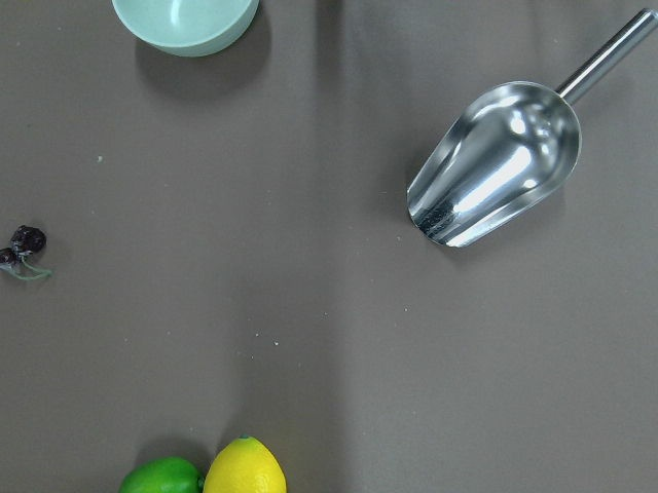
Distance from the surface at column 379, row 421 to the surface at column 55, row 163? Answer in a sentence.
As the crow flies, the surface at column 55, row 163 to the surface at column 379, row 421 is 39.3 centimetres.
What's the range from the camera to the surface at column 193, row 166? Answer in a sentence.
The surface at column 193, row 166 sits 45.1 centimetres from the camera.
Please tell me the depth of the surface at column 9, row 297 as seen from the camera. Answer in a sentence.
The distance from the camera to the surface at column 9, row 297 comes out to 45.6 centimetres.
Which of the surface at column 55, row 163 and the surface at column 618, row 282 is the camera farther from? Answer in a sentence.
Of the surface at column 55, row 163 and the surface at column 618, row 282, the one farther from the camera is the surface at column 55, row 163.
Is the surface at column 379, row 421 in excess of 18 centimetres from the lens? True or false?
true
